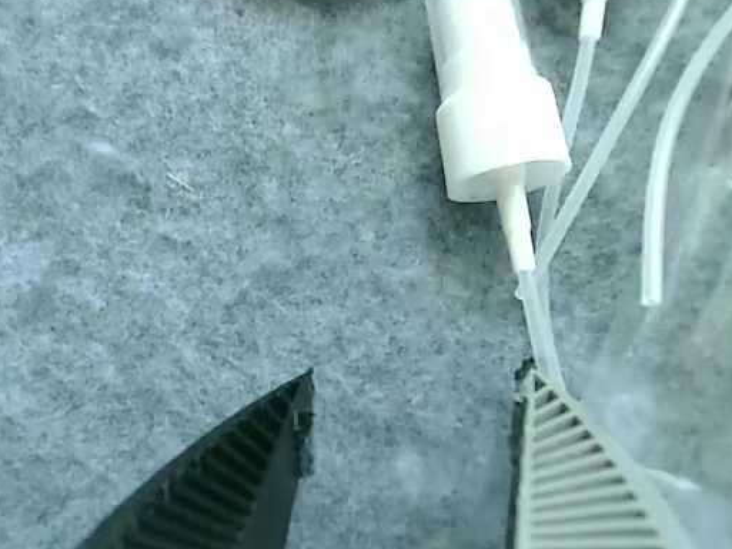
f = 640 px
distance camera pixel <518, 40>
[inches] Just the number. 5.1
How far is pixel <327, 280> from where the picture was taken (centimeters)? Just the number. 13.6
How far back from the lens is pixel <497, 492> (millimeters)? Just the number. 133
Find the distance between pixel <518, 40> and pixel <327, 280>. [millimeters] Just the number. 60
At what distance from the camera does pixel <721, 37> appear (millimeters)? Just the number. 142
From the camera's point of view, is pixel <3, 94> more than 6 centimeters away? Yes.
